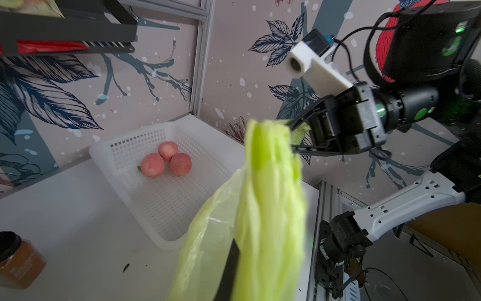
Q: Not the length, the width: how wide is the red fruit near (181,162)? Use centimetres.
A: 6.7 cm.
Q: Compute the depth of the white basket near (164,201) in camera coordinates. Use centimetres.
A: 48.1 cm.
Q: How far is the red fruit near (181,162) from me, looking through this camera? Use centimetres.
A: 52.8 cm.
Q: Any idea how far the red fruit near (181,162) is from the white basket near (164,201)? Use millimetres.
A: 115 mm.
